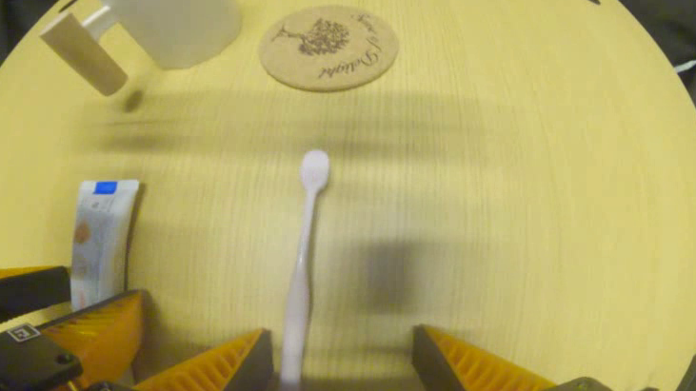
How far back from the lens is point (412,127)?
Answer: Approximately 20.1 cm
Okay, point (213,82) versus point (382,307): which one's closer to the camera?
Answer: Point (382,307)
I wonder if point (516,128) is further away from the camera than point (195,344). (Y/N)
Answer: Y
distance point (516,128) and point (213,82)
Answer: Approximately 22.9 cm
